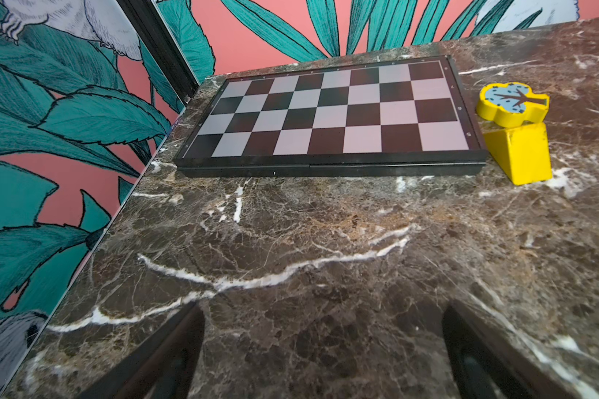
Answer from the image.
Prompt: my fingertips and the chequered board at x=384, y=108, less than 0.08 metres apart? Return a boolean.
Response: false

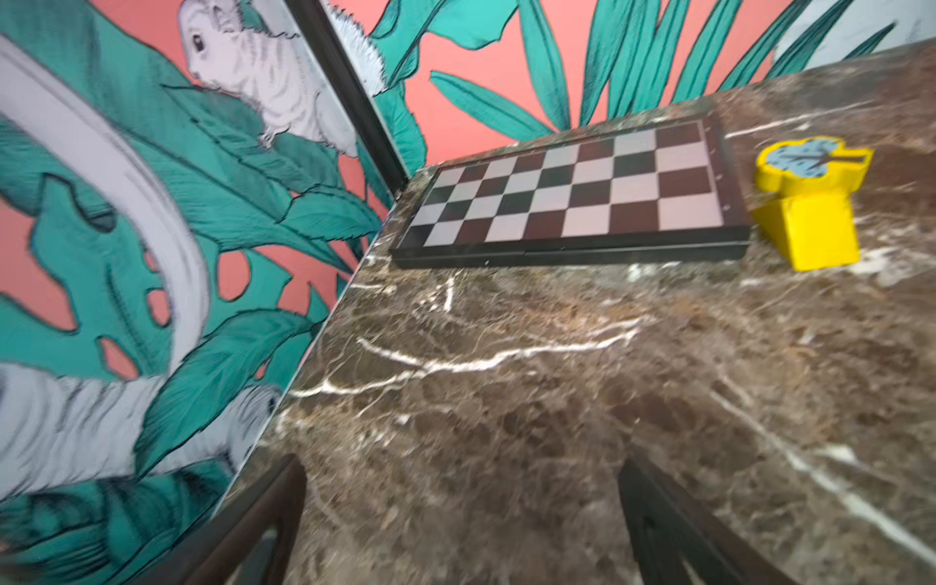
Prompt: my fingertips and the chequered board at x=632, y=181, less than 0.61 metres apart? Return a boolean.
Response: true

